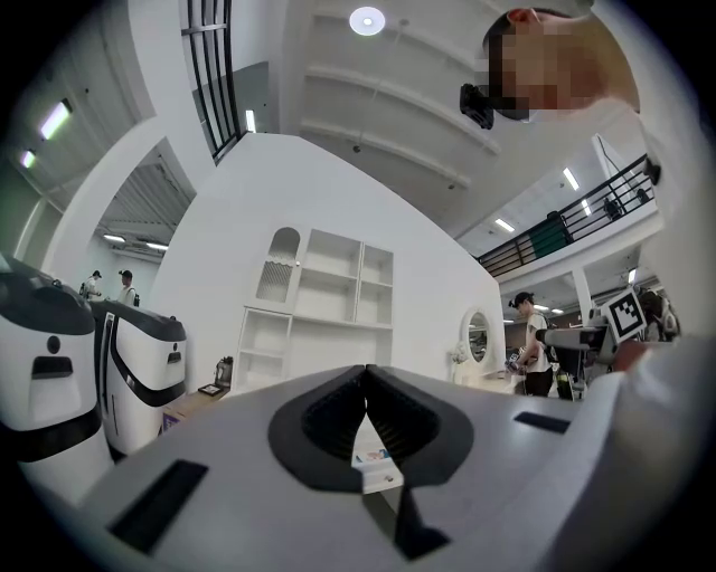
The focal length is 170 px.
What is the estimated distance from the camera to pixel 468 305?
1819mm

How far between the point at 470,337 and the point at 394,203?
1.84m

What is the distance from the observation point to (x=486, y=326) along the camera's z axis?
1.82 m

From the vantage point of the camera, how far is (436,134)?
137.58 inches

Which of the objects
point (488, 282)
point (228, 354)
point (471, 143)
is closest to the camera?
point (228, 354)

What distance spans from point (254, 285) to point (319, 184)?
1343 mm

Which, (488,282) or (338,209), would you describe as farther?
(488,282)

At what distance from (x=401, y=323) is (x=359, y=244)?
30.58 inches

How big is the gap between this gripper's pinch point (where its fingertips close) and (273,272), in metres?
1.06

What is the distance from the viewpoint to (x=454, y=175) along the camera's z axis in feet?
14.53

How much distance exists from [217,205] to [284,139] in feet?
4.62

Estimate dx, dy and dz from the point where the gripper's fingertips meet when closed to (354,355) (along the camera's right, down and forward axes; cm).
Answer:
(-7.2, 52.5, 118.1)

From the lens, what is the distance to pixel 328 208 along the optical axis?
1601 millimetres

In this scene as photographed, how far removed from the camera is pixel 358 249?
133.0cm

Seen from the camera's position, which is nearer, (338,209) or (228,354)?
(228,354)

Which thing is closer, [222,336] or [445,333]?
[222,336]

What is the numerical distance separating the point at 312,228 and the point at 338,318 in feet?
2.36

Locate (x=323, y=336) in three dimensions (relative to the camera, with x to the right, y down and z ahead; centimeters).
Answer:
(-29.8, 41.3, 126.5)

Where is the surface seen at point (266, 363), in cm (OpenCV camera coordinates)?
(-69.7, 58.5, 107.3)

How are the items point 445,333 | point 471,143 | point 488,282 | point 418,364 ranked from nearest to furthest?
point 418,364 → point 445,333 → point 488,282 → point 471,143

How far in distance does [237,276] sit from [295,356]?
785mm

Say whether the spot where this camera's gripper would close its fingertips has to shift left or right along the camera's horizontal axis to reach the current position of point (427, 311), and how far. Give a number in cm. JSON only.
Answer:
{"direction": "right", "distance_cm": 64.2}

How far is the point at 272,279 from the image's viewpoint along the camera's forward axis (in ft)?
3.21

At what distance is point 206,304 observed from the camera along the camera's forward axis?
1035 mm

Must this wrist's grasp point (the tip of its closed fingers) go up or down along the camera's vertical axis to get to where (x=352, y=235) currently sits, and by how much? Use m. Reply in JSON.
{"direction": "up", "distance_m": 0.525}

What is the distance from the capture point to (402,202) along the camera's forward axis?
1989 mm

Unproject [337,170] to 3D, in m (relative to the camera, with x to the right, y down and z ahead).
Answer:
(-0.306, -1.405, 1.837)
